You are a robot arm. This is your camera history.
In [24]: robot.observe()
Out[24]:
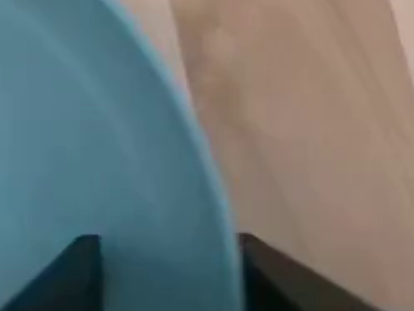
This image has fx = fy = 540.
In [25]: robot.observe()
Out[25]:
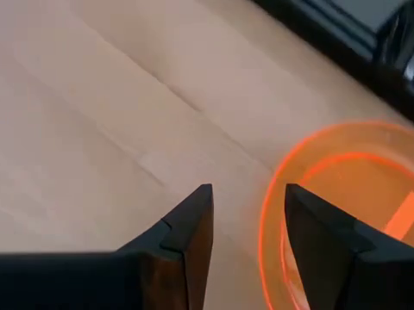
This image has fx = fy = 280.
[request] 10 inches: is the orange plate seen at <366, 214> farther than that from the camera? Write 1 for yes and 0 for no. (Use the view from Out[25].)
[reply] 0
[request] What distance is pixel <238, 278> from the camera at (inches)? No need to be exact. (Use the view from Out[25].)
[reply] 6 inches from the camera.
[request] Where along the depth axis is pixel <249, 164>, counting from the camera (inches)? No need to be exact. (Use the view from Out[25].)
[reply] That's 7 inches.
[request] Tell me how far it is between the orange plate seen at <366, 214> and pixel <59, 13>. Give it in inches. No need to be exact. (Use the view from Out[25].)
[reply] 9 inches
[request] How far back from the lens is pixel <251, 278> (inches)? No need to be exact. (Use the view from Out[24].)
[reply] I'd estimate 4 inches.
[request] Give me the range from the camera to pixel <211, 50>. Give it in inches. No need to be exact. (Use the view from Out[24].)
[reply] 5 inches, roughly.
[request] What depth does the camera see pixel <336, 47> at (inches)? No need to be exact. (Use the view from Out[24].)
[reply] 5 inches.
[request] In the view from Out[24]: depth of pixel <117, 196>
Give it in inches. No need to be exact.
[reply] Roughly 4 inches from the viewpoint.
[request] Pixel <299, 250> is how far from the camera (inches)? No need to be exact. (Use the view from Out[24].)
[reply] 5 inches, roughly.
